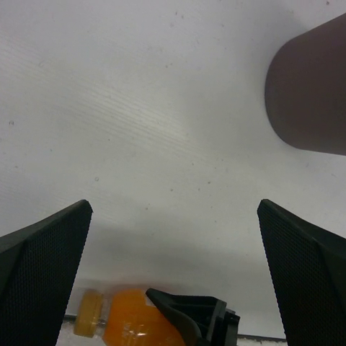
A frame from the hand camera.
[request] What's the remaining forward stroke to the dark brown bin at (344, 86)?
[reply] 0.155 meters
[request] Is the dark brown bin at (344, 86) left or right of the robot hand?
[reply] Right
